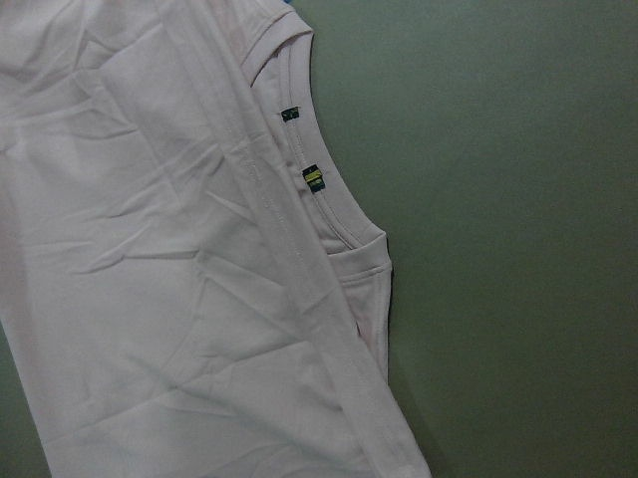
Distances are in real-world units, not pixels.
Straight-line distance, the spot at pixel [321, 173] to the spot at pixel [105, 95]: 21 centimeters.
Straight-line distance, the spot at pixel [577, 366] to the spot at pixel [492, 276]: 7 centimeters.
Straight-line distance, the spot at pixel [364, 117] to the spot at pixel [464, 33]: 8 centimeters.
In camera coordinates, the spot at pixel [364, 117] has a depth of 31 centimeters.
